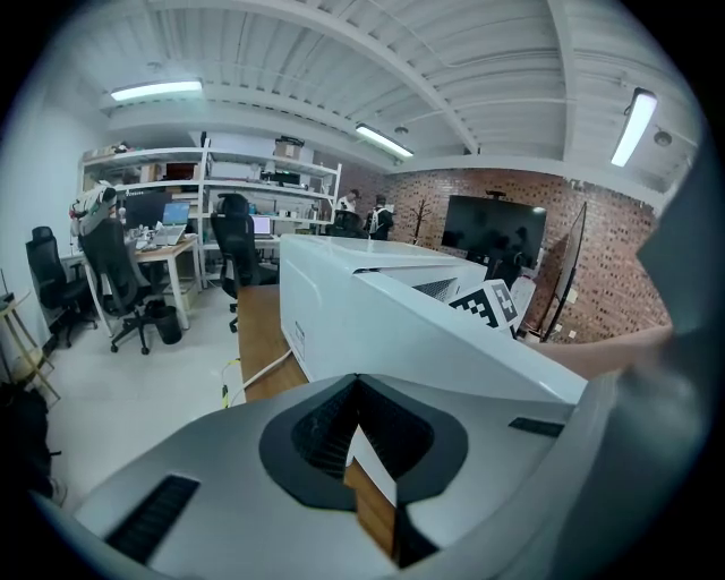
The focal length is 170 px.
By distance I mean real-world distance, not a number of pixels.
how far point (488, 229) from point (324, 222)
The Euclidean distance from point (488, 229) to point (324, 222) measures 7.5 feet.
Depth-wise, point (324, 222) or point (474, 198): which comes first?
Checking point (324, 222) against point (474, 198), the one with less depth is point (474, 198).
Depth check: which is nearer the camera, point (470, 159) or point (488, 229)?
Out of point (470, 159) and point (488, 229), closest to the camera is point (488, 229).
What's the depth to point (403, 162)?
Point (403, 162) is at a depth of 11.4 feet.
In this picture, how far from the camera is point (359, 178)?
The distance between the lens and point (359, 178) is 14.8 feet.
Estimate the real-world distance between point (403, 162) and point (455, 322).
The vector from point (403, 162) to point (455, 322) has a length of 15.1 feet.
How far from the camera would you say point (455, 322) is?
The distance between the lens and point (455, 322) is 0.3 feet.
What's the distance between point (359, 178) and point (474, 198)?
Going straight from point (359, 178) to point (474, 198) covers 12.1 feet.
